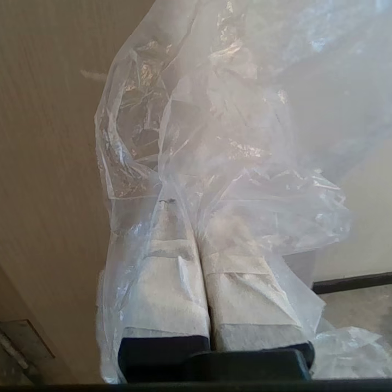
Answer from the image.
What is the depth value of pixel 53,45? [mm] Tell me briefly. Pixel 53,45 is at a depth of 215mm.
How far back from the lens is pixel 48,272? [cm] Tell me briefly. The camera is separated from pixel 48,272 by 37.9cm.
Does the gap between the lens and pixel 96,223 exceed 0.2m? Yes.
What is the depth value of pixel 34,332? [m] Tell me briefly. Seen from the camera, pixel 34,332 lies at a depth of 0.481m.
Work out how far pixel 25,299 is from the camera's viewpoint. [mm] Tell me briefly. The distance from the camera to pixel 25,299 is 409mm.
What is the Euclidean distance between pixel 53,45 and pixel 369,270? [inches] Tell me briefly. The distance from pixel 53,45 to pixel 369,270 is 35.2in.
